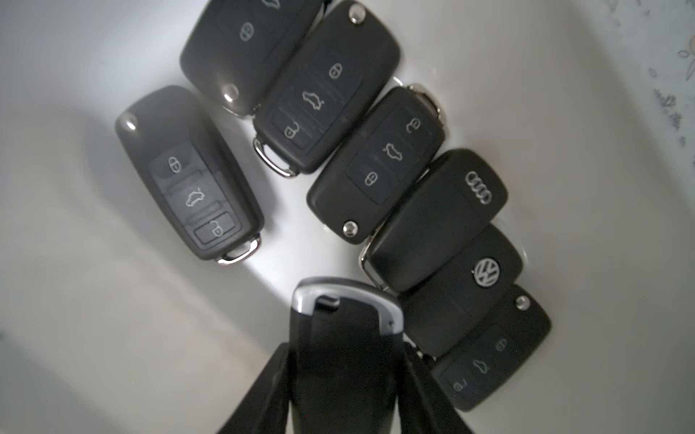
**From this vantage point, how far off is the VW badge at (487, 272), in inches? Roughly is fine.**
4 inches.

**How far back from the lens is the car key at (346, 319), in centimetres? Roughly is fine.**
8 centimetres.

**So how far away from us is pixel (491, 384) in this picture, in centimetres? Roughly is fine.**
12 centimetres.

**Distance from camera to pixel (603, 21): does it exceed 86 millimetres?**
Yes.

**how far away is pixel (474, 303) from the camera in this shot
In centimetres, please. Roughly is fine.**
11 centimetres.

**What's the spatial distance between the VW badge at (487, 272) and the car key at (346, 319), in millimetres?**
71 millimetres.

